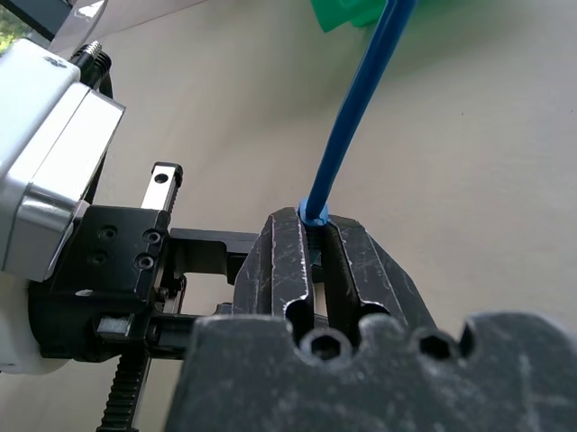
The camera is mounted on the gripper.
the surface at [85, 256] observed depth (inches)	4.2
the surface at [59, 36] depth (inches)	23.5
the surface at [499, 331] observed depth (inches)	1.9
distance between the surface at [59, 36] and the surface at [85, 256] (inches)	26.2
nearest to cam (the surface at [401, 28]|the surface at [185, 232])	surface at [401, 28]
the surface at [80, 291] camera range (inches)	4.0
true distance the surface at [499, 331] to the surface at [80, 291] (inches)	4.1
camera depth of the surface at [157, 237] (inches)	4.6
